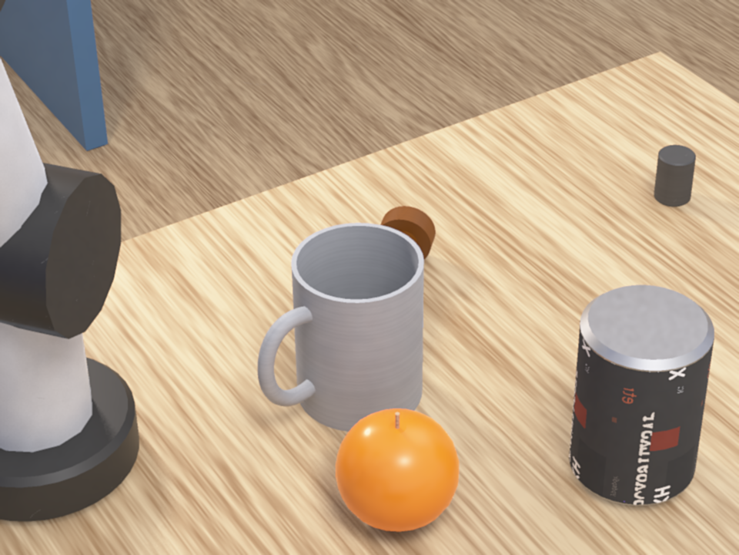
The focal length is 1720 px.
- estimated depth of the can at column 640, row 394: 938 mm
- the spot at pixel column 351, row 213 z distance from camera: 1228 mm
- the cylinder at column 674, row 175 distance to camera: 1213 mm
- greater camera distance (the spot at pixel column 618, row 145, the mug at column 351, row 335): the spot at pixel column 618, row 145
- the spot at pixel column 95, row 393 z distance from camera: 1024 mm
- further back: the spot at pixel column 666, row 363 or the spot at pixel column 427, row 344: the spot at pixel column 427, row 344
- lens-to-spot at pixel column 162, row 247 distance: 1198 mm
